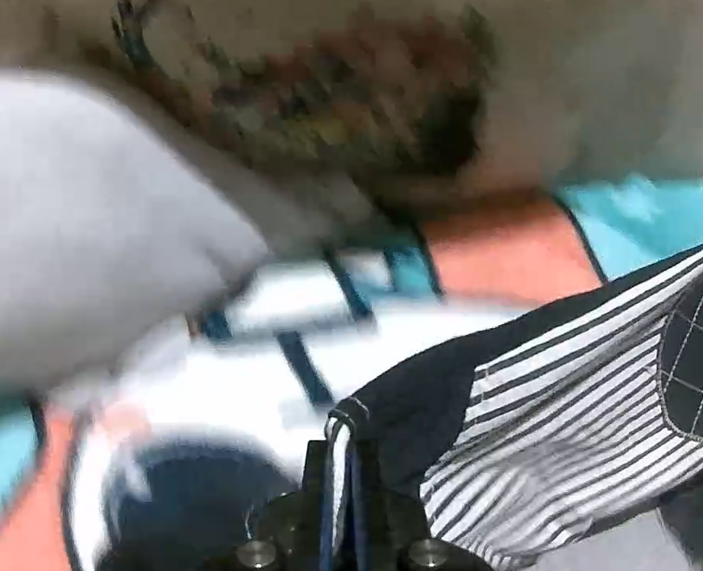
Distance of the surface at (301, 89) from the lens?
Answer:
0.259 meters
Which is nearest the camera out of the surface at (168, 463) and the surface at (425, 140)?
Answer:
the surface at (168, 463)
how far between the surface at (457, 413) and the surface at (425, 140)
Answer:
0.215 meters
How much further from the camera does the surface at (412, 2) appear to be than the surface at (596, 442)?
Answer:
0.041 meters
how far away is the surface at (54, 443) from the camera in this shot
Answer:
0.223 meters
Compute the depth of the surface at (457, 413) in camera coordinates.
Answer:
0.147 meters
